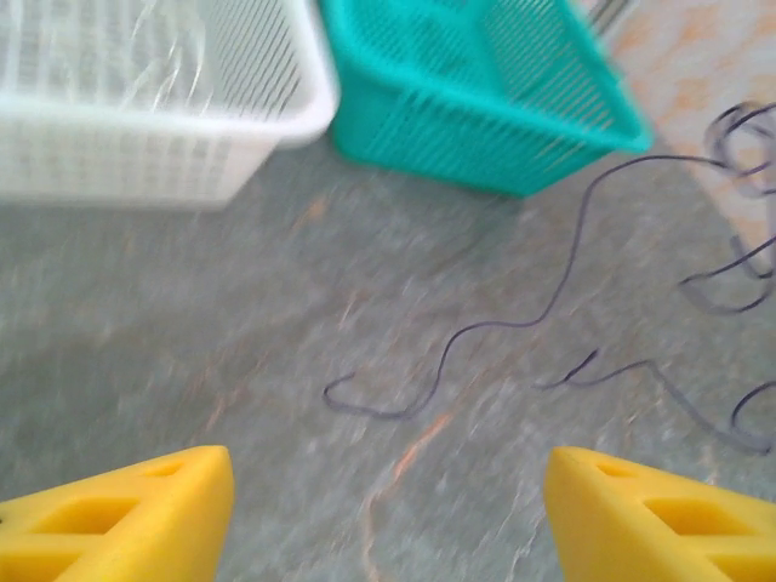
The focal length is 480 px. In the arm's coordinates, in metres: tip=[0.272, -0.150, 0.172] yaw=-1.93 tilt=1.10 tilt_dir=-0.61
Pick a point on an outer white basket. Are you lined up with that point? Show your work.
Outer white basket: pixel (95, 118)
Going straight down, the gripper lands at: (242, 549)
Gap right in the picture ≈ -0.094 m
Gap up in the picture ≈ 0.130 m
Picture right, in the arm's axes = (cos(yaw), sin(yaw)) = (cos(-1.93), sin(-1.93)) = (-0.352, -0.936)
Picture up, in the arm's axes = (-sin(yaw), cos(yaw)) = (0.936, -0.352)
Move = gap right × picture right + gap up × picture up = -0.094 × (-0.352, -0.936) + 0.130 × (0.936, -0.352) = (0.155, 0.042) m
New position = tip + move = (0.272, -0.150) + (0.155, 0.042) = (0.427, -0.108) m
Distance to move = √(0.155² + 0.042²) = 0.161 m
Lined up (within 0.02 m)? 0.161 ≥ 0.02, so no
